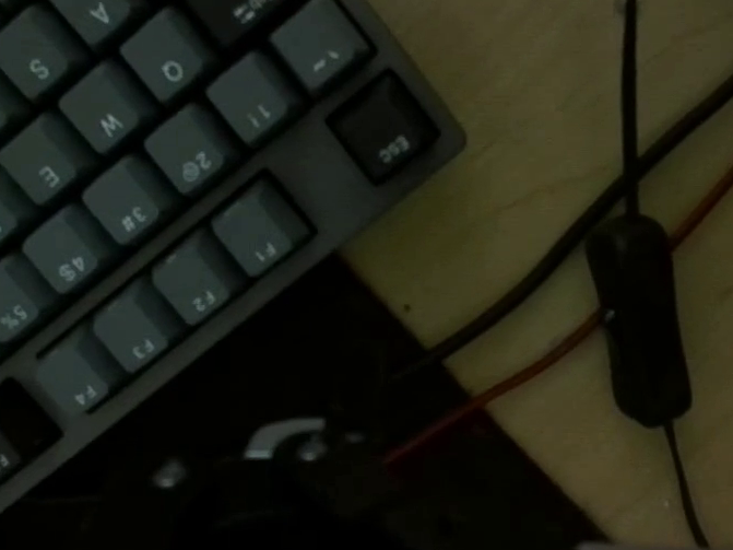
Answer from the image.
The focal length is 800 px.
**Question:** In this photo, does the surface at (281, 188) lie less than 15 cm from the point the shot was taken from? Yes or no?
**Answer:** No.

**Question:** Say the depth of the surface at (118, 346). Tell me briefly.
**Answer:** The camera is separated from the surface at (118, 346) by 19.8 cm.

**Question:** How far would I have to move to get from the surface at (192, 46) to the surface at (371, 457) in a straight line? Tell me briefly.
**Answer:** Measured point to point, the surface at (192, 46) and the surface at (371, 457) are 10.9 cm apart.

